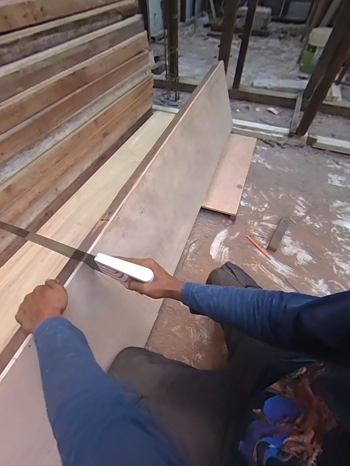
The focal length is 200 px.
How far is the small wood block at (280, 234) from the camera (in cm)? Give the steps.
Edges: (287, 217), (270, 251)
Physical size ≈ 19.2 cm
Size in the image = √((287 − 270)² + (251 − 217)²) = 38 px
Distance = focal length × physical size / size in the image = 200 × 19.2 / 38 = 101.1 cm
